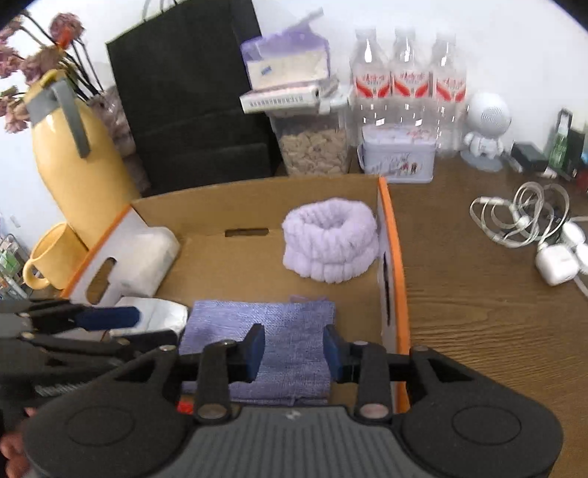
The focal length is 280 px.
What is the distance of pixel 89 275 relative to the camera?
25.6 centimetres

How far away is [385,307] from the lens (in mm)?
199

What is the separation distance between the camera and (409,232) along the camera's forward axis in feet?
0.968

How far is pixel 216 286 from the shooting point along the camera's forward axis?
282 mm

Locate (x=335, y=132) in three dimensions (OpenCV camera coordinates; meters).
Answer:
(0.056, -0.148, 0.358)

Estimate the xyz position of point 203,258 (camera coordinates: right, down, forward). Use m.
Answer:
(-0.108, 0.022, 0.319)

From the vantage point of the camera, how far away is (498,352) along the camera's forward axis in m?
0.172

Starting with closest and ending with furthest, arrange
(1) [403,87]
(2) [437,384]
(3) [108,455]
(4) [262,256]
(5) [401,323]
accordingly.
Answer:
(3) [108,455] < (2) [437,384] < (5) [401,323] < (4) [262,256] < (1) [403,87]

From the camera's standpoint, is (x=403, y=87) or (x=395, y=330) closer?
(x=395, y=330)

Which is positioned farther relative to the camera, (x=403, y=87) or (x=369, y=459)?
(x=403, y=87)

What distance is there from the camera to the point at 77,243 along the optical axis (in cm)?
35.7

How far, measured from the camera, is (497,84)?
1.066 ft

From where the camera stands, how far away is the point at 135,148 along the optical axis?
17.27 inches

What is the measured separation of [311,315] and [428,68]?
0.394m

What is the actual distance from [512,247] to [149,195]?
0.597 meters

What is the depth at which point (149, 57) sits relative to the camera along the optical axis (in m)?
0.318

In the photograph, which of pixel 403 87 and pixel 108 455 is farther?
pixel 403 87

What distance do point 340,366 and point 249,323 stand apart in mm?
159

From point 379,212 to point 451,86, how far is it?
0.902 feet

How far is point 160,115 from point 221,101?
11.8 centimetres

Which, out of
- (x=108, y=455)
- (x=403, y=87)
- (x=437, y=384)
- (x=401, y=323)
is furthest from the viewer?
(x=403, y=87)

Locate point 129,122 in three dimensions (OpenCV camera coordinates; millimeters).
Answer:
(-291, -216, 399)

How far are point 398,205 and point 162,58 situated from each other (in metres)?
0.405
